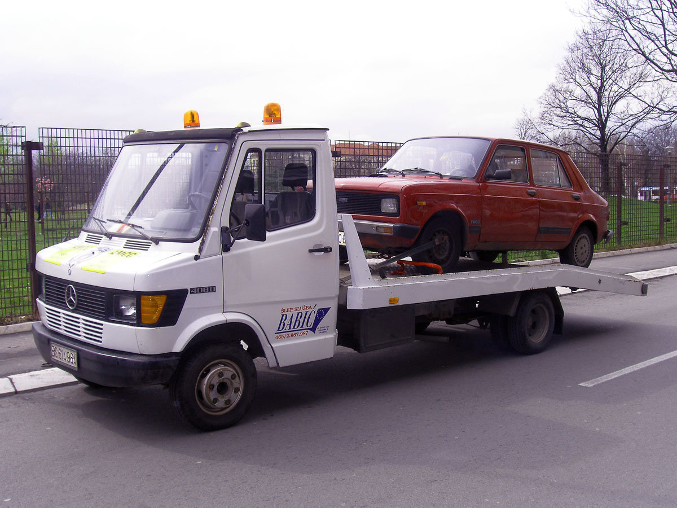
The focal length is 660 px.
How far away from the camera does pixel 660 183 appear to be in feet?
64.7

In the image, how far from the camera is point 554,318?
26.3 ft

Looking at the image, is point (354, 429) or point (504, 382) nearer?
point (354, 429)

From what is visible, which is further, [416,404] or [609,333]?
[609,333]

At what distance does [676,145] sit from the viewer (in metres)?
55.8

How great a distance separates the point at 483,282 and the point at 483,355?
1.27 m

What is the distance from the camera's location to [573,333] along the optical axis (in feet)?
29.0

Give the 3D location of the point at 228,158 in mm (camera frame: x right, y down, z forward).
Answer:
(-848, -739, 5094)

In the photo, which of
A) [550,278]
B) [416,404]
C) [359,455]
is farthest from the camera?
[550,278]

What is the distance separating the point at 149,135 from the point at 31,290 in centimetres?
447

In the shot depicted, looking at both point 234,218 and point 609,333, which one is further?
point 609,333

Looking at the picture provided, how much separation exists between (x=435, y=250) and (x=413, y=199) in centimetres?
73

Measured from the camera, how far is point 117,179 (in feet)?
18.9

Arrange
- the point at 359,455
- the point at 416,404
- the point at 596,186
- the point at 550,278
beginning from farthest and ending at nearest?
the point at 596,186, the point at 550,278, the point at 416,404, the point at 359,455

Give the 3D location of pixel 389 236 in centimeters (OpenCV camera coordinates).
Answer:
(52, -18, 671)

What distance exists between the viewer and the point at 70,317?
5184mm

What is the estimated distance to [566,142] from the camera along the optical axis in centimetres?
5147

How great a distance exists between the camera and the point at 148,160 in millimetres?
5562

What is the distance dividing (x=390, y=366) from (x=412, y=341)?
784mm

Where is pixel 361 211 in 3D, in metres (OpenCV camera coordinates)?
(0.24, -0.45, 7.01)

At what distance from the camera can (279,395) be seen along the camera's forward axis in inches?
240

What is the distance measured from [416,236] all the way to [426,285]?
2.08 ft

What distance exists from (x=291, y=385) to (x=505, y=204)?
3.23 metres
